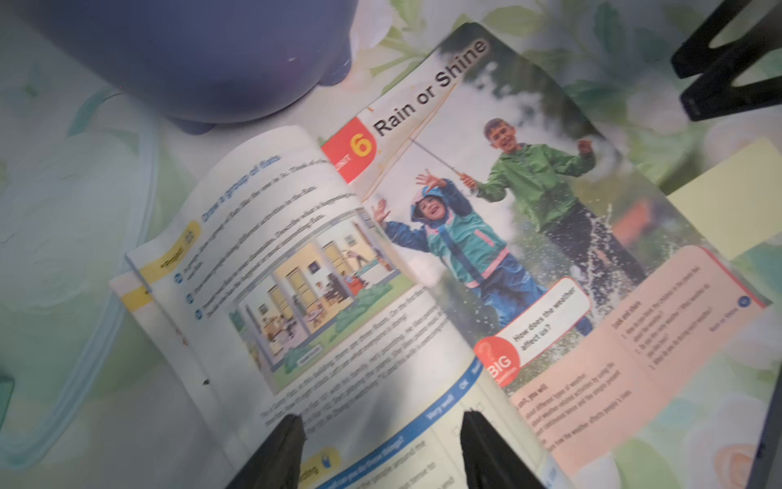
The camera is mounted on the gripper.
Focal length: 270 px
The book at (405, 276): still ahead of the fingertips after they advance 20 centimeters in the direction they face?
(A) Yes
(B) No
B
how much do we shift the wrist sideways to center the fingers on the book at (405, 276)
0.5 inches to the right
